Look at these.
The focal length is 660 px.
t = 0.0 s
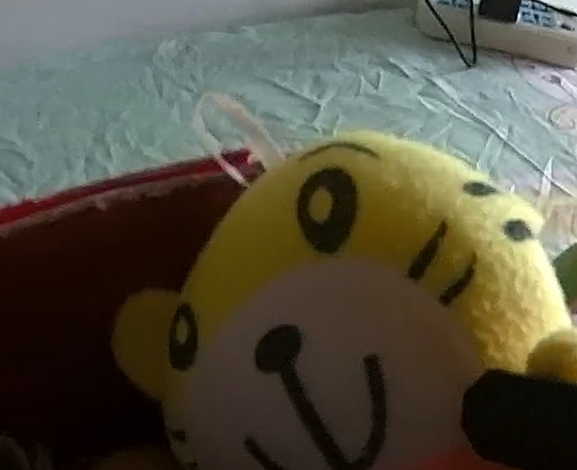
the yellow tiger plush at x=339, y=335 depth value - 0.14 m
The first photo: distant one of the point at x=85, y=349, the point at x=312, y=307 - The point at x=85, y=349
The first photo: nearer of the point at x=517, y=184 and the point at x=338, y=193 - The point at x=338, y=193
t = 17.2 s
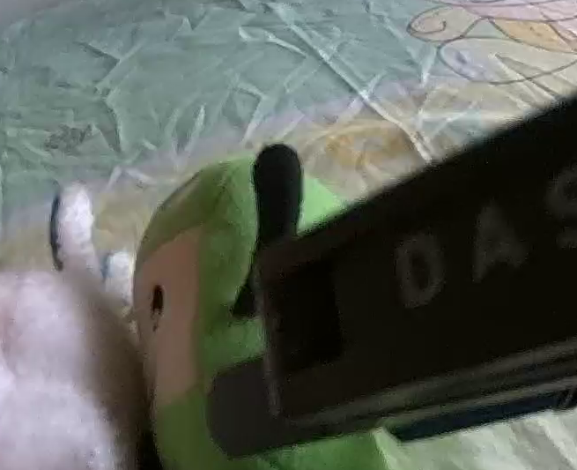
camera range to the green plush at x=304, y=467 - 0.13 m
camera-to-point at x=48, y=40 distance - 0.47 m
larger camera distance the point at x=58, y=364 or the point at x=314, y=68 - The point at x=314, y=68
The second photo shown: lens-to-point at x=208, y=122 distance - 0.34 m
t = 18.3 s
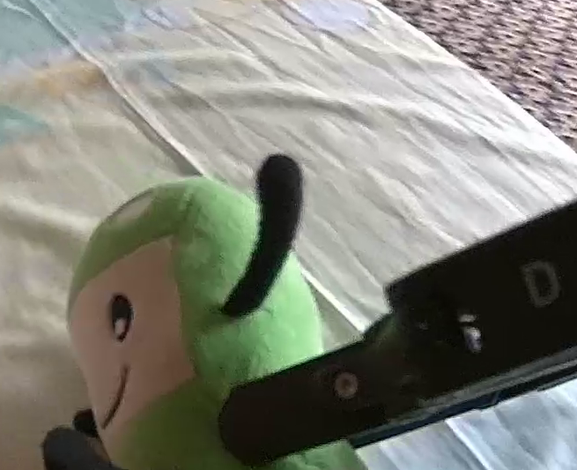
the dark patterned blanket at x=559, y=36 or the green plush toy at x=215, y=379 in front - The green plush toy
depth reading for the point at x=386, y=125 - 0.35 m
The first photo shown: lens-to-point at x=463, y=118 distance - 0.49 m
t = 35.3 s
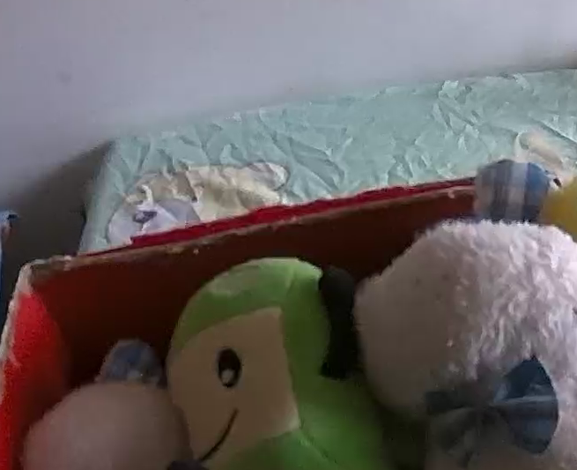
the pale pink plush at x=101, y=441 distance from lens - 0.21 m
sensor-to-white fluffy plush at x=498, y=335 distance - 0.17 m
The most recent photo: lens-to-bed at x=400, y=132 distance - 0.58 m
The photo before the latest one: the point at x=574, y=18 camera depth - 0.84 m
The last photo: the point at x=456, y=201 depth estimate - 0.27 m
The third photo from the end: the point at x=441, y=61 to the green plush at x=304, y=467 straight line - 0.28 m
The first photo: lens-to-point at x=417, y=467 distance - 0.13 m
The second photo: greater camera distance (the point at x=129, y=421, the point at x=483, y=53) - The point at x=483, y=53
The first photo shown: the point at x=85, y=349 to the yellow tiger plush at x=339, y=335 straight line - 0.11 m
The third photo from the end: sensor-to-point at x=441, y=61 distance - 0.36 m
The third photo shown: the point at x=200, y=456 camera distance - 0.13 m
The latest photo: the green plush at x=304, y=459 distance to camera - 0.18 m
